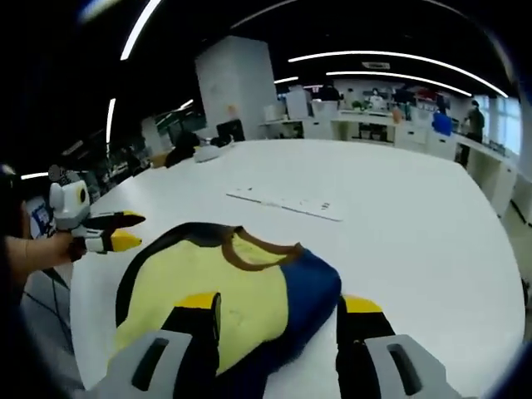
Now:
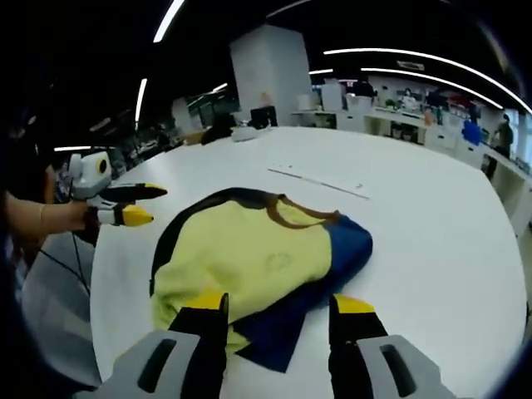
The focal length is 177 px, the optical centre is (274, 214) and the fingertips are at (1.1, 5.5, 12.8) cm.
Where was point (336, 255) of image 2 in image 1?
[294, 305]
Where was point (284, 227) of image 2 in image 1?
[240, 269]
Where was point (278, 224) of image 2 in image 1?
[234, 266]
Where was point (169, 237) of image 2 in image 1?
[127, 285]
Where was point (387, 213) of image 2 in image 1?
[359, 235]
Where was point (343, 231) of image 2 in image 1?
[307, 272]
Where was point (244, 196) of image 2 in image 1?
[198, 233]
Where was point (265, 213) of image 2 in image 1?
[220, 252]
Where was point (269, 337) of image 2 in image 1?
[235, 398]
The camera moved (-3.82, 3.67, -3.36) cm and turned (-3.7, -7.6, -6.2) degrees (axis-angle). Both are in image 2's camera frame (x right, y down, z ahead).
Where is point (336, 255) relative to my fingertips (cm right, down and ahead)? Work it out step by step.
In image 1: (294, 305)
Lens distortion: too large to triangulate
Estimated depth ~ 18.6 cm
Right of the camera ~ 6.9 cm
Down from the camera ~ 4.6 cm
Offset = (right, down, depth) - fingertips = (6.9, 4.6, 18.6) - (1.1, 5.5, 12.8) = (5.8, -0.9, 5.8) cm
If I closed now, would that point be between the fingertips? no
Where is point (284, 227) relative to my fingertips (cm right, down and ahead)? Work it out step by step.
In image 1: (240, 269)
Lens distortion: too large to triangulate
Estimated depth ~ 27.1 cm
Right of the camera = (x - centre x) * depth / focal length = (284 - 274) * 27.1 / 177 = 1.5 cm
Down from the camera = (y - centre y) * depth / focal length = (227 - 214) * 27.1 / 177 = 2.0 cm
Offset = (right, down, depth) - fingertips = (1.5, 2.0, 27.1) - (1.1, 5.5, 12.8) = (0.4, -3.5, 14.3) cm
If I closed now, would that point be between the fingertips? no
